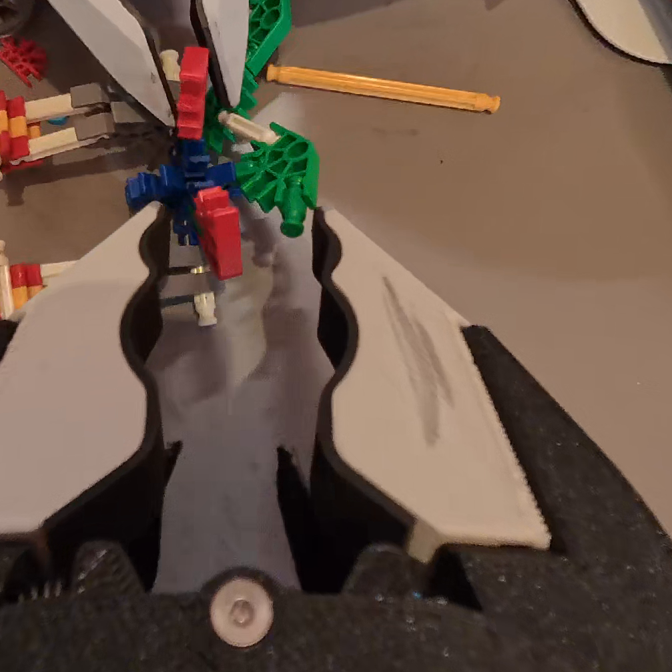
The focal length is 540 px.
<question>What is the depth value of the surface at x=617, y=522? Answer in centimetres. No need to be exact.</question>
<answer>7</answer>
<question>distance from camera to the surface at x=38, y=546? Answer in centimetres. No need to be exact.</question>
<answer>6</answer>
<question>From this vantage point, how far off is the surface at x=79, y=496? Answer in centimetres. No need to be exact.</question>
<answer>6</answer>
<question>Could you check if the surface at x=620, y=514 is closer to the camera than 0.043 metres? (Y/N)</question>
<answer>N.</answer>
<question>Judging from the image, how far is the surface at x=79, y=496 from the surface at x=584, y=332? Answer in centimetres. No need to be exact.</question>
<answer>17</answer>
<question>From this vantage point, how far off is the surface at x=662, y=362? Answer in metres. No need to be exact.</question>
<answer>0.20</answer>
